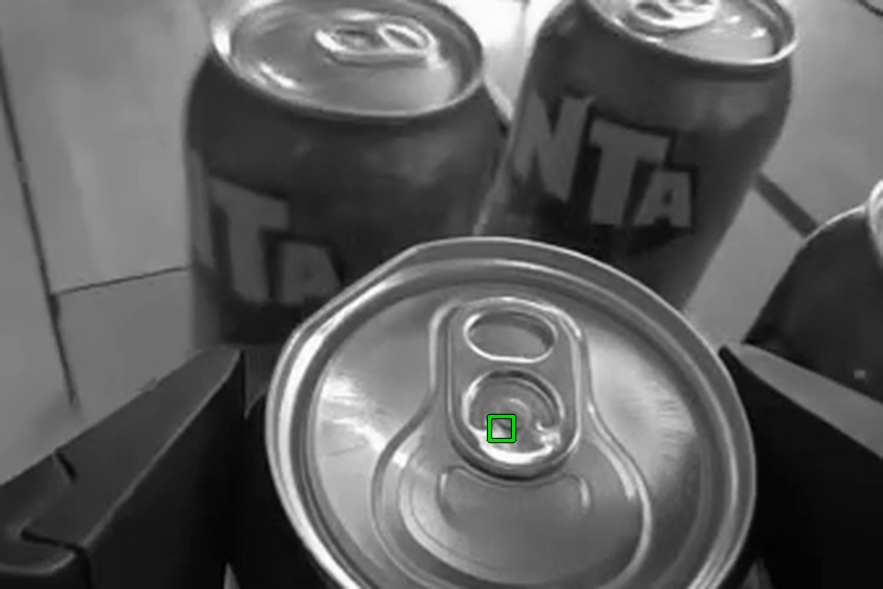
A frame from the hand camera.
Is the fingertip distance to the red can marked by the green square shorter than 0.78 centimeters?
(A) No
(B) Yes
A

